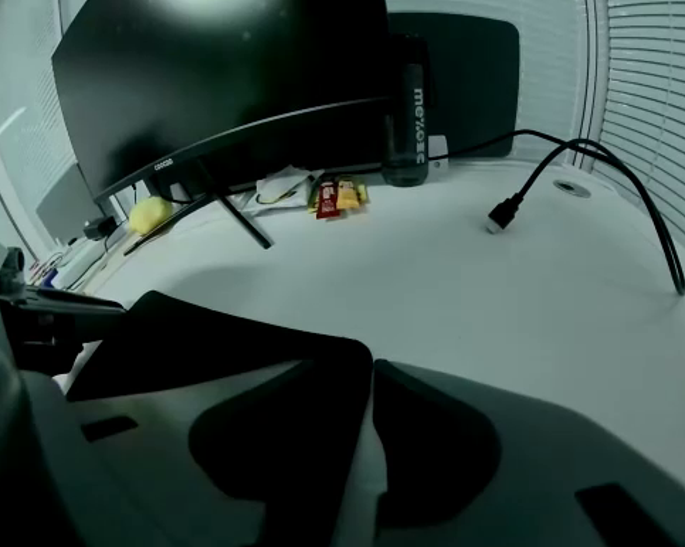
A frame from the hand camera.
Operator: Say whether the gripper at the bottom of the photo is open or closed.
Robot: Closed, or very nearly so
Operator: How far is the dark bottle at x=406, y=115 away from the point at x=325, y=333, in centimetres? Round it. Use a full sentence.
Robot: The 3D distance between the dark bottle at x=406, y=115 and the point at x=325, y=333 comes to 27 centimeters.
Operator: The dark bottle at x=406, y=115 or the point at x=234, y=118, farther from camera? Use a full sentence.
Robot: Of the dark bottle at x=406, y=115 and the point at x=234, y=118, the more remote from the camera is the dark bottle at x=406, y=115.
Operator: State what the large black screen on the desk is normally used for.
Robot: It is normally used to display images and text from a computer.
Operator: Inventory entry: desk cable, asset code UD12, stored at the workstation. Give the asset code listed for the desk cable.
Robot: UD12
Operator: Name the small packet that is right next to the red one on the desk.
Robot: A yellow-orange packet is right next to the red one.
